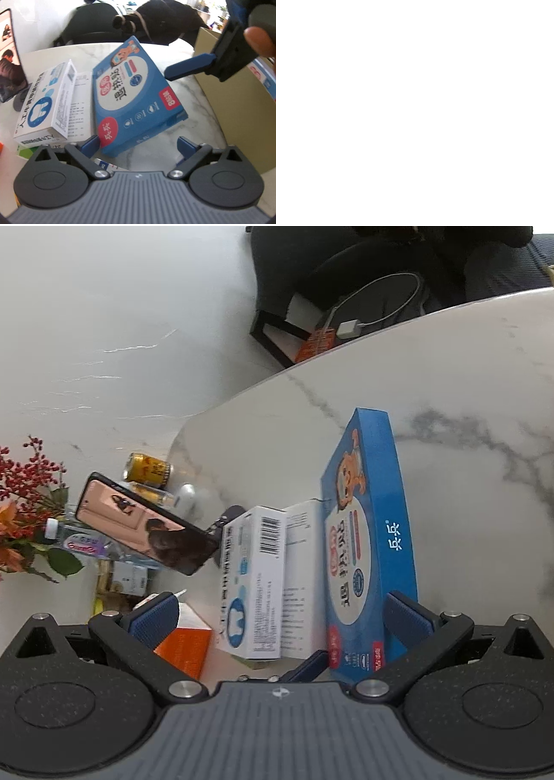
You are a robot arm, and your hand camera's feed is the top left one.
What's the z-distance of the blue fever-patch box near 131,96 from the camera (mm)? Looks like 144 mm.
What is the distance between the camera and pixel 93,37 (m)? 0.90 m from the camera.
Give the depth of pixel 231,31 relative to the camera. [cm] Around 7 cm.
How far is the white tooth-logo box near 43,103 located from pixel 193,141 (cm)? Best guess: 22 cm.
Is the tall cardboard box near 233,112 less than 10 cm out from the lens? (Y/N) N
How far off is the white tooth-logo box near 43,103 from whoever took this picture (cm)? I'd estimate 13 cm.
